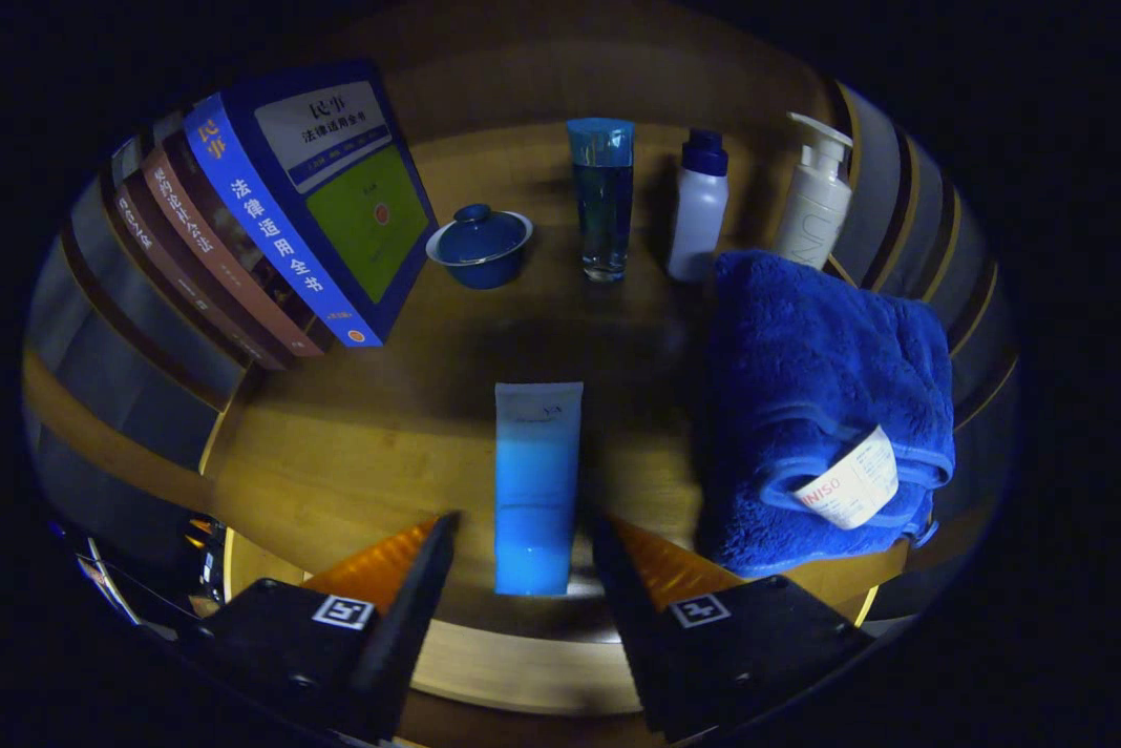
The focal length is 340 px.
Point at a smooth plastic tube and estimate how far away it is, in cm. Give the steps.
Location: (534, 482)
Edges: (494, 488), (576, 489)
Span in the image = √((576 − 494)² + (489 − 488)²) = 82 px
Actual span ≈ 3.4 cm
Depth = focal length × actual span ÷ span in the image = 340 × 3.4 ÷ 82 = 14.1 cm
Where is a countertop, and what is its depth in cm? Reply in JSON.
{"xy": [350, 453], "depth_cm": 18.9}
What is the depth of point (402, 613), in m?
0.068
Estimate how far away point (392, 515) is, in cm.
16.4
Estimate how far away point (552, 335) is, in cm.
21.5
